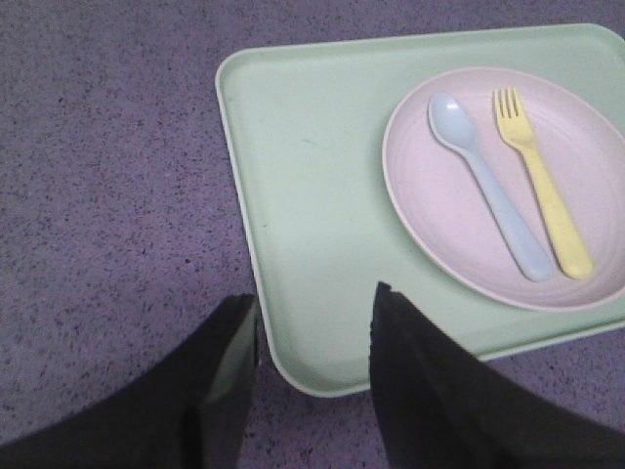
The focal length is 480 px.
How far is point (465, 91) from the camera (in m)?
0.39
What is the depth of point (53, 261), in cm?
29.6
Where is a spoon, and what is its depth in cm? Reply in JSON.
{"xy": [454, 129], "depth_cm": 36.9}
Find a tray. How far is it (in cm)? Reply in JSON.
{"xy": [307, 109], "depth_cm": 37.4}
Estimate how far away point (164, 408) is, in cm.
6.8
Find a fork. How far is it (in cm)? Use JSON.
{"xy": [515, 129], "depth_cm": 38.3}
